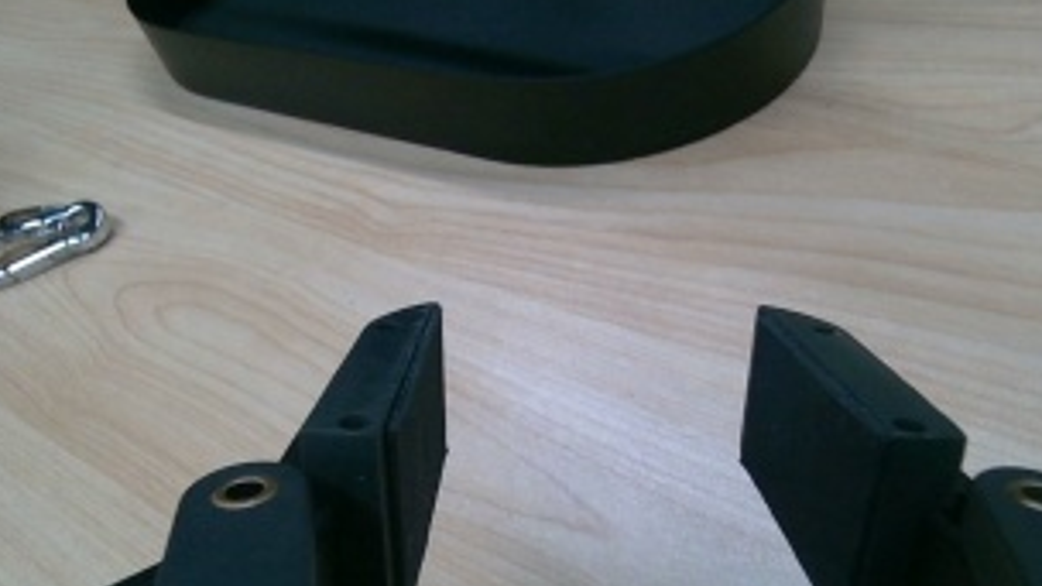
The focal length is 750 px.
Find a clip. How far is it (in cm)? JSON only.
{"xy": [32, 241], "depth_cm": 24.6}
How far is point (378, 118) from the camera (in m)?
0.252
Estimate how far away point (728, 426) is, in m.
0.159
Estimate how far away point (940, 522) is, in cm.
7.3
